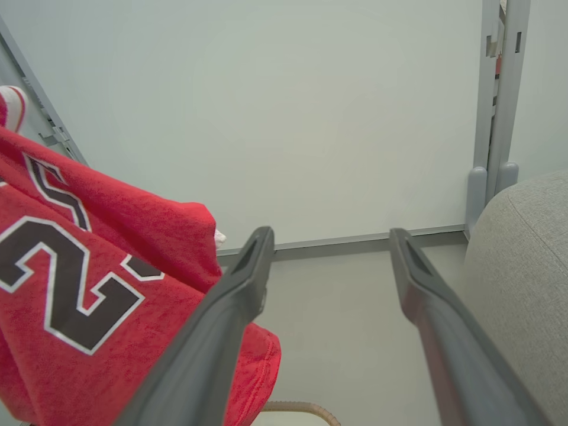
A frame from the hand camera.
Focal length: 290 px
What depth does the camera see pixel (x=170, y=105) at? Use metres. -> about 0.744 metres
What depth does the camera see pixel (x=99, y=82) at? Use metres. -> about 0.749 metres
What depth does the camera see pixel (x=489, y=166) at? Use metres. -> about 0.654 metres
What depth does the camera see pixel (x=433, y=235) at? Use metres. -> about 0.845 metres
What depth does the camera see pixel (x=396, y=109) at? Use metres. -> about 0.637 metres
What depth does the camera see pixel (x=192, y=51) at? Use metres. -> about 0.662 metres
